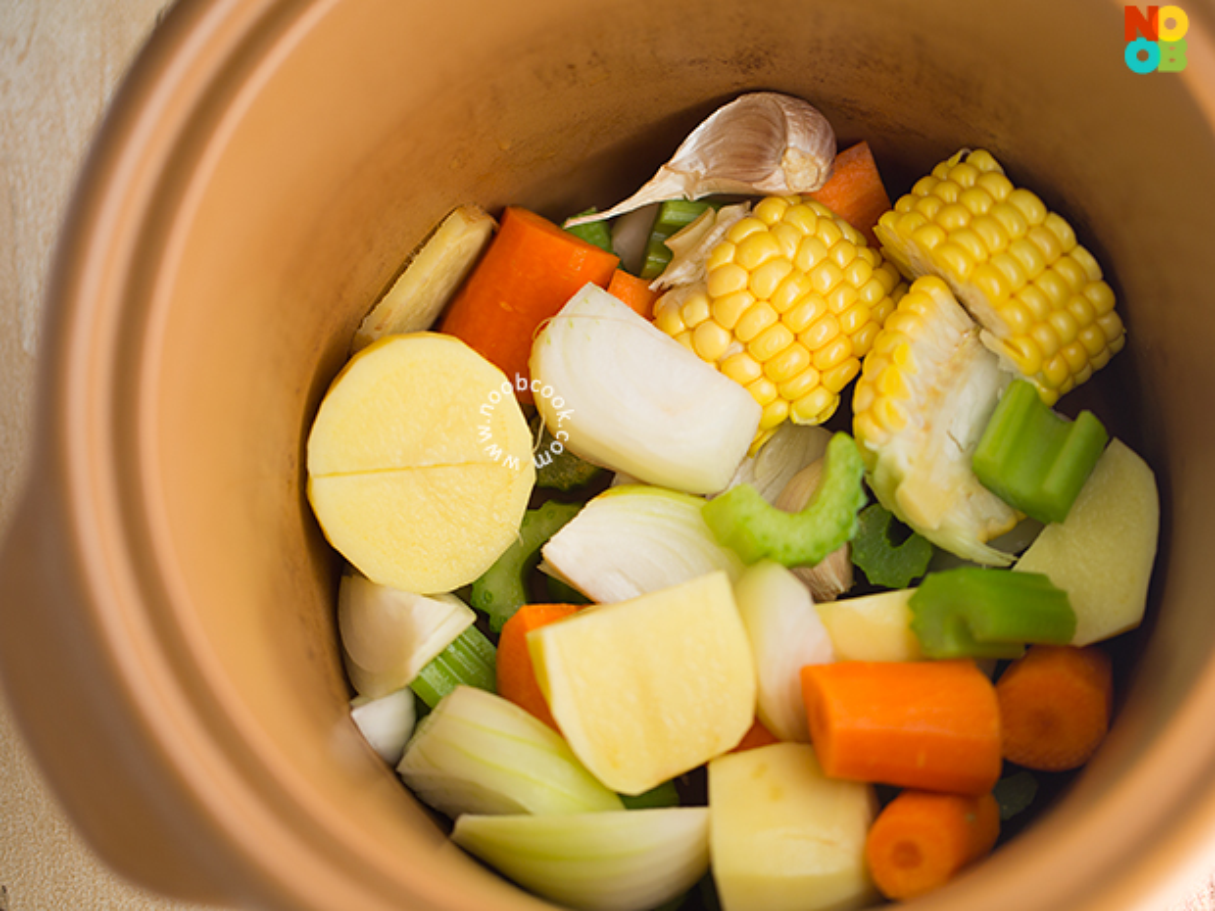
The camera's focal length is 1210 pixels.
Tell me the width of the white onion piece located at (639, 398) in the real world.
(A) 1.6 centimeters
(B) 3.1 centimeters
(B) 3.1 centimeters

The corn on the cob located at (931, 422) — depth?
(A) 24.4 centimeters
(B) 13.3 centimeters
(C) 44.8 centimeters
(A) 24.4 centimeters

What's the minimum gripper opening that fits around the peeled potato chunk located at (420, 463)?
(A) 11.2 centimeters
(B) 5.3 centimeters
(B) 5.3 centimeters

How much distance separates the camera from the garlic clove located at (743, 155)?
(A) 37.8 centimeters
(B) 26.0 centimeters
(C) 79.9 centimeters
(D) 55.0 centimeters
(B) 26.0 centimeters

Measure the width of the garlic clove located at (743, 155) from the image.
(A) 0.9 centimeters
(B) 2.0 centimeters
(B) 2.0 centimeters

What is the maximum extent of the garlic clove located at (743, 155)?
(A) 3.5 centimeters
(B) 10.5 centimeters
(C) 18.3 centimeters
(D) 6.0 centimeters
(D) 6.0 centimeters

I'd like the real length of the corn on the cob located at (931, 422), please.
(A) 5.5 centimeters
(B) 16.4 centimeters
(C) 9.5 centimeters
(A) 5.5 centimeters

